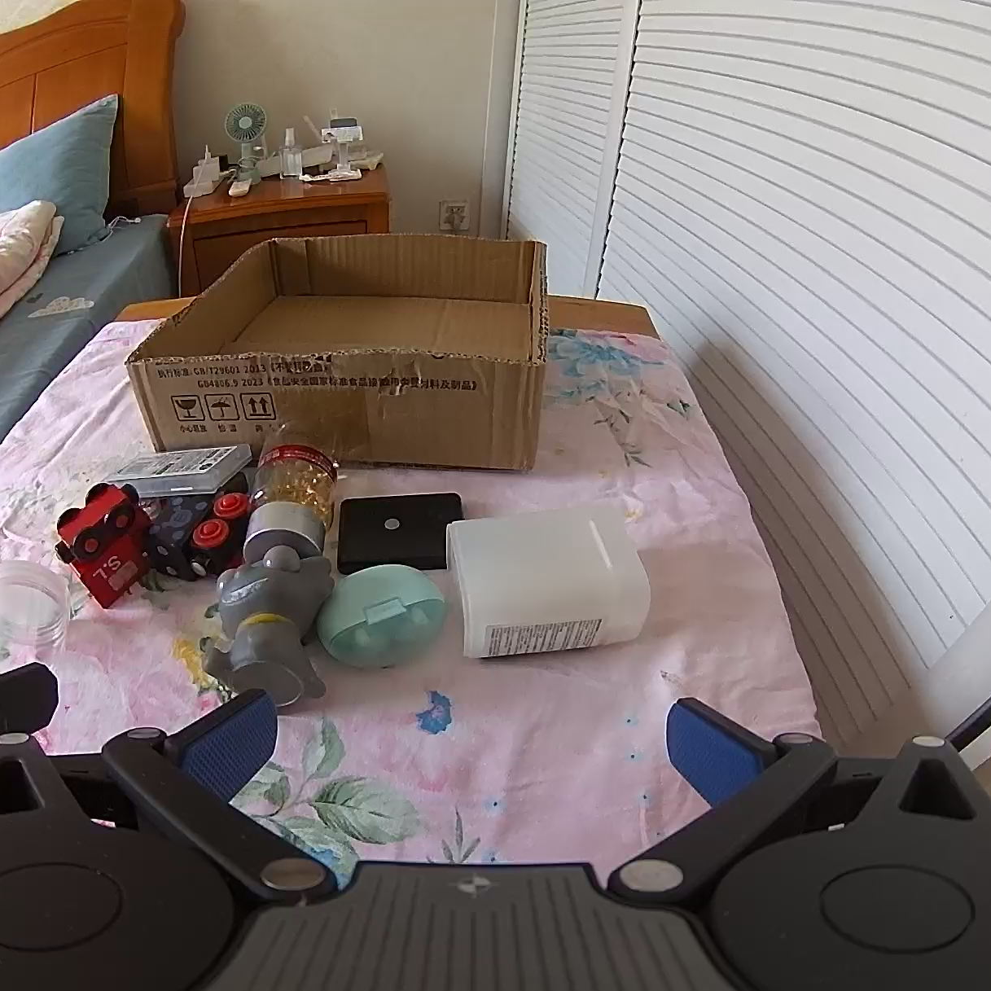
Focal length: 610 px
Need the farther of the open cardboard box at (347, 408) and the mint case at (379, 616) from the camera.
The open cardboard box

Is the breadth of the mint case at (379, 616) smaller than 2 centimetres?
No

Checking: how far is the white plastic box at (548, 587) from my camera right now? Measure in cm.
About 25.8 centimetres

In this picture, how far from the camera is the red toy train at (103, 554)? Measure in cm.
About 27.0 centimetres

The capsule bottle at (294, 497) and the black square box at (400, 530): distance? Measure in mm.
About 60 millimetres

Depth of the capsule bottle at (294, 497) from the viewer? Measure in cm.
About 28.7 centimetres

